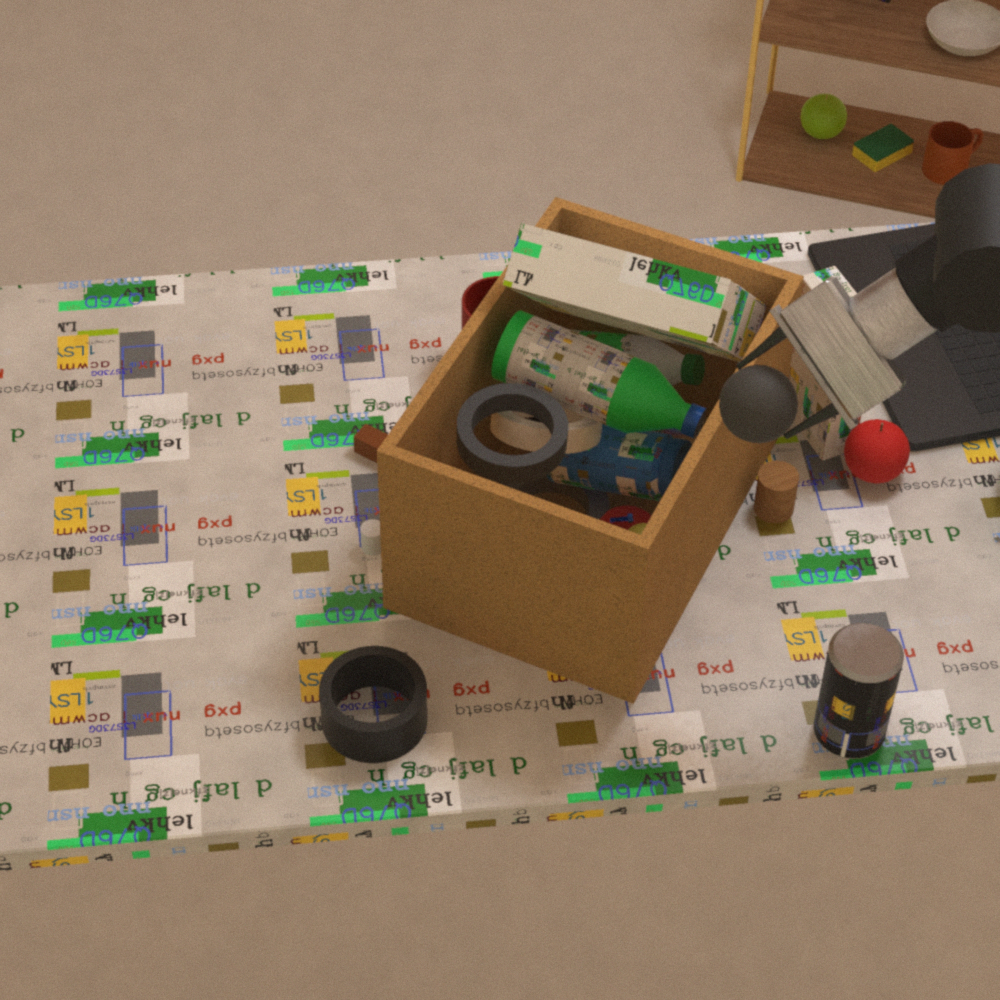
Query: Is the point at (709, 394) more than 10 ft from where the picture was taken?
A) No
B) Yes
Result: A
Query: What's the distance from my viewpoint to the bottle at (591, 378)?
A) 3 ft
B) 2 ft
C) 7 ft
Result: C
Query: Tell me the distance from the camera to the ball at (758, 404).
A) 6 ft
B) 3 ft
C) 2 ft
Result: A
Query: Compare the point at (57, 923) with the cap at (371, 537): which one is closer to the camera?
A) the cap at (371, 537)
B) the point at (57, 923)
Result: A
Query: What's the range from the camera to the point at (900, 804)?
A) 10 ft
B) 14 ft
Result: A
Query: depth of the point at (582, 251)
A) 12 ft
B) 21 ft
C) 7 ft
D) 4 ft
Result: C
